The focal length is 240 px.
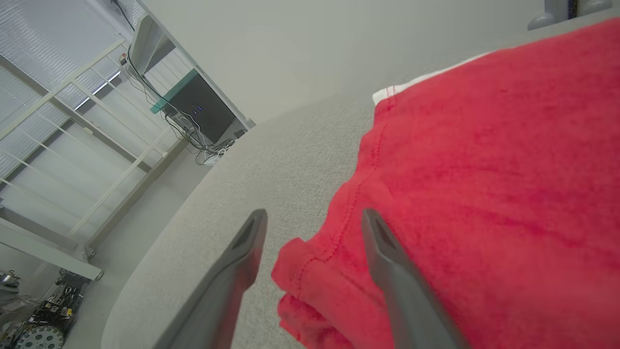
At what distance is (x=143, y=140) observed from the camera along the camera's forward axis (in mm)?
2568

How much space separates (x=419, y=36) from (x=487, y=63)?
538mm

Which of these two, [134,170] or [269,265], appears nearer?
[269,265]

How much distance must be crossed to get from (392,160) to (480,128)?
1.50 inches

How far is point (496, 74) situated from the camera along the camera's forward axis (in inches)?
3.93

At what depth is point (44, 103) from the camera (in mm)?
2020

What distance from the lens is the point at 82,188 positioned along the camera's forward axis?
90.28 inches

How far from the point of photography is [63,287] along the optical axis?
1812 mm

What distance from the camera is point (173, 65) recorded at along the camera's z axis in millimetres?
2322

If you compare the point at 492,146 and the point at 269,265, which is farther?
the point at 269,265

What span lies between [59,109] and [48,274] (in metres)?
1.458

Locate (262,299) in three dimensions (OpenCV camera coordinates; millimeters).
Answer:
(-34, 76, 173)

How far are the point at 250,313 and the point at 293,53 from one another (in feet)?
2.424

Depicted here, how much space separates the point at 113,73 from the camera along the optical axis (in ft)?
7.586

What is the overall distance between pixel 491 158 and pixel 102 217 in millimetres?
3212

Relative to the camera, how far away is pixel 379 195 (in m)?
0.113

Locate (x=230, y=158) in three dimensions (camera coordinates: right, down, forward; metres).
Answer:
(-0.146, -0.066, 0.446)

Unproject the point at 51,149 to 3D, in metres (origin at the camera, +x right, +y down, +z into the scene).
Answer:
(-2.365, -0.410, 2.107)

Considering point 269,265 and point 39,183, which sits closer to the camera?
point 269,265

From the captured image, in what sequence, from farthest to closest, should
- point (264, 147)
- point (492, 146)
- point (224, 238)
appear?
point (264, 147) > point (224, 238) > point (492, 146)

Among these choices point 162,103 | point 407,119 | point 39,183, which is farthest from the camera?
point 39,183

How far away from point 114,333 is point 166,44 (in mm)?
1590

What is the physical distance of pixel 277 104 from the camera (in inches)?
36.76
